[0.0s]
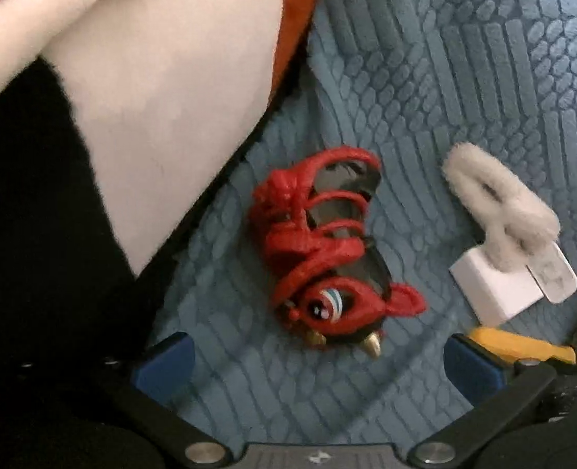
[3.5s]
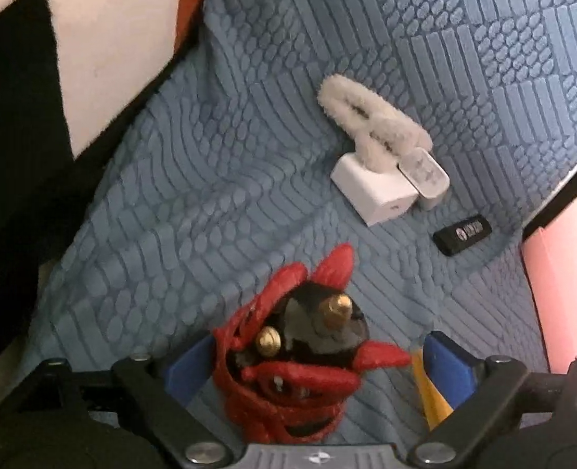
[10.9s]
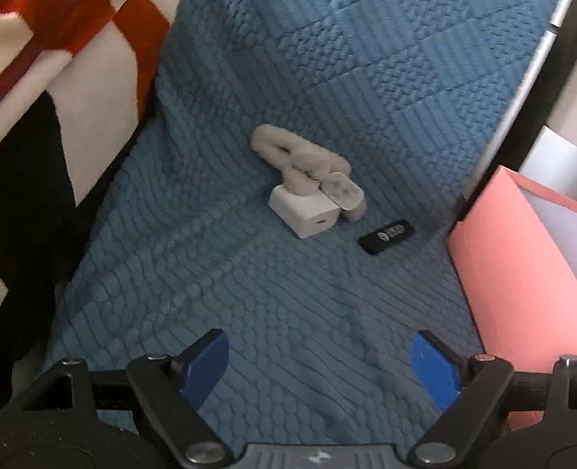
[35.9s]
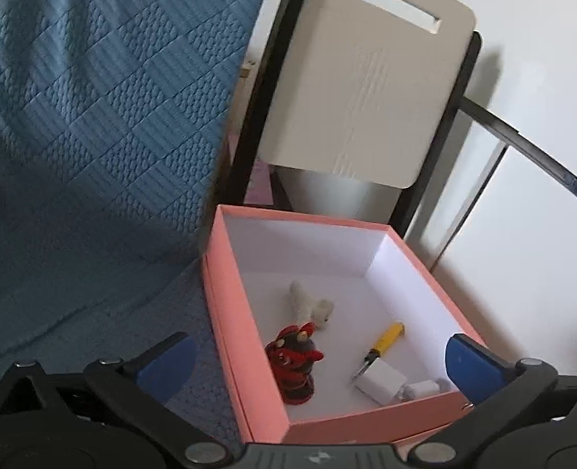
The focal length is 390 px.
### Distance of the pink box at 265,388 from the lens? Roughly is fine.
Depth: 334 mm.

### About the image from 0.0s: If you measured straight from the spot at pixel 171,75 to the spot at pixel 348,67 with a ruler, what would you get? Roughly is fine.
About 127 mm apart.

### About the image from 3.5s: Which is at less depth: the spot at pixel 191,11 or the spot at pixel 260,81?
the spot at pixel 191,11

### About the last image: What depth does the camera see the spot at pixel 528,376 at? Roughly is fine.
The spot at pixel 528,376 sits about 79 mm away.

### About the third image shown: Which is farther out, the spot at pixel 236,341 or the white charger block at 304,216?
The white charger block at 304,216.

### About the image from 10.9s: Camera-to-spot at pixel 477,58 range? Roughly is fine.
Somewhere near 337 mm.

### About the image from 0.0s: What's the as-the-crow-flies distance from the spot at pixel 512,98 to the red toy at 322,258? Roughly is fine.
About 154 mm.

